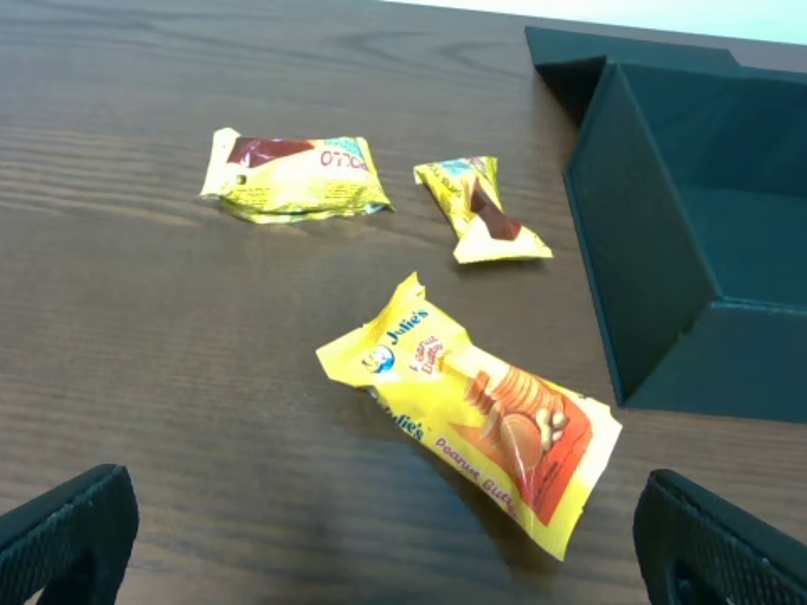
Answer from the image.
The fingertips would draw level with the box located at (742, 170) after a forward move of 28.7 cm.
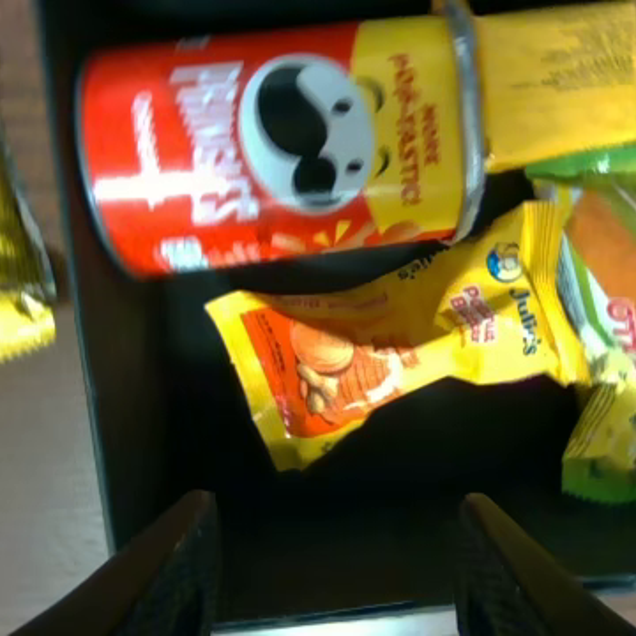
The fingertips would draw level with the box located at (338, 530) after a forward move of 6.8 cm.
